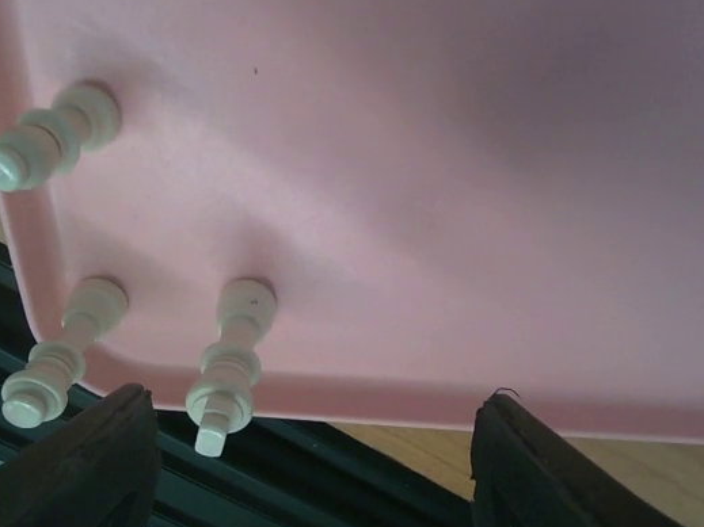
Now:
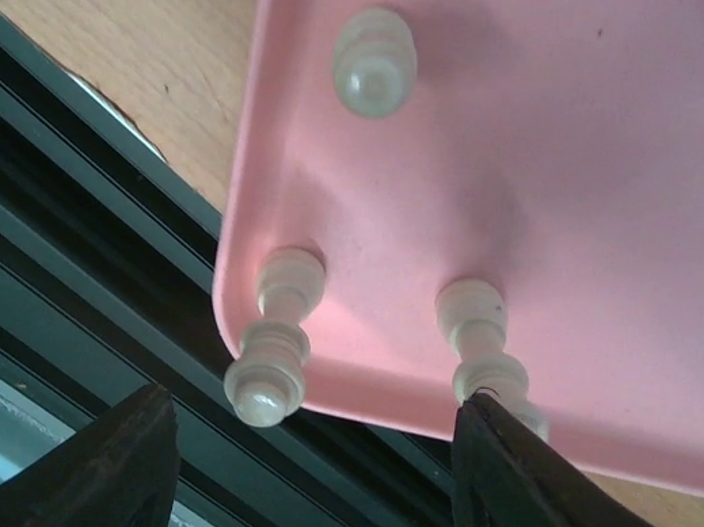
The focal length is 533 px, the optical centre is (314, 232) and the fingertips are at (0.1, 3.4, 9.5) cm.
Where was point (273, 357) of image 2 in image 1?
[36, 373]
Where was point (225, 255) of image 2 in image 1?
[26, 295]
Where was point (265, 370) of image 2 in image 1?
[25, 384]
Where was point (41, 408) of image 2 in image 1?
out of view
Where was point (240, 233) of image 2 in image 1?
[35, 275]
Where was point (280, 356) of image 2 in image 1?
[43, 372]
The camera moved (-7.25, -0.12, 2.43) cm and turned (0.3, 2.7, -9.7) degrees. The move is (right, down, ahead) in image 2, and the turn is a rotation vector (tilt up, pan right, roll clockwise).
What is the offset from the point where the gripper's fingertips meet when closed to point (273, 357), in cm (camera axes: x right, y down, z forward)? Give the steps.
In image 1: (36, 373)
Lens distortion: small
Without the rotation = (36, 373) rotated by (-0.3, -2.7, 9.7) degrees = (-18, 327)
Parallax in x = -18 − 273 = -291 px
Pixels from centre = -18 − 314 = -332 px
Depth = (focal length × move right − pixels from centre × move ahead) / parallax = (533 × (-7.25) − (-332) × 2.43) / (-291) = (-3864.25 − (-806.76)) / (-291) = -3057.49 / (-291) = 10.5 cm
Right of the camera = (x − centre x) × depth / focal length = (273 − 314) × 10.5 / 533 = -0.8 cm
Down from the camera = (y − centre y) × depth / focal length = (357 − 232) × 10.5 / 533 = 2.5 cm
Offset = (right, down, depth) − fingertips = (-0.8, 2.5, 10.5) − (0.1, 3.4, 9.5) = (-0.9, -0.9, 1.0) cm
Between the fingers? maybe
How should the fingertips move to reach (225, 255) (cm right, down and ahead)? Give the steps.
In image 1: (26, 295)
Lens distortion: small
Without the rotation = (26, 295) rotated by (-0.3, -2.7, 9.7) degrees = (-14, 247)
Parallax in x = -14 − 225 = -239 px
Pixels from centre = -14 − 314 = -328 px
Depth = (focal length × move right − pixels from centre × move ahead) / parallax = (533 × (-7.25) − (-328) × 2.43) / (-239) = (-3864.25 − (-797.04)) / (-239) = -3067.21 / (-239) = 12.8 cm
Right of the camera = (x − centre x) × depth / focal length = (225 − 314) × 12.8 / 533 = -2.1 cm
Down from the camera = (y − centre y) × depth / focal length = (255 − 232) × 12.8 / 533 = 0.6 cm
Offset = (right, down, depth) − fingertips = (-2.1, 0.6, 12.8) − (0.1, 3.4, 9.5) = (-2.2, -2.8, 3.3) cm
Between the fingers? no
